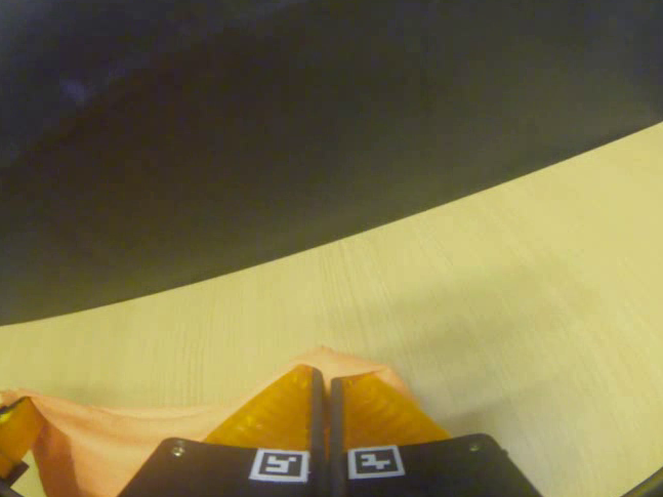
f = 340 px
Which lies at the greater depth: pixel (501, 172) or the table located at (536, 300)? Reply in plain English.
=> It would be pixel (501, 172).
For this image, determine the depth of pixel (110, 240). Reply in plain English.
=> Its depth is about 0.239 metres.
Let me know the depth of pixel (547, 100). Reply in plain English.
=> 0.207 metres, roughly.
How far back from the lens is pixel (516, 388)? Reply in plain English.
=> Approximately 0.152 metres.
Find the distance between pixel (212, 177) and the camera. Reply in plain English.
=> The camera is 0.214 metres from pixel (212, 177).
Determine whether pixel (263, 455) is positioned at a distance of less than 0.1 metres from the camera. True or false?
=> true
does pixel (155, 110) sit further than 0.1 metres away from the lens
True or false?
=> true
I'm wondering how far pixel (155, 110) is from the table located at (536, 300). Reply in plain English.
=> Roughly 0.284 metres.
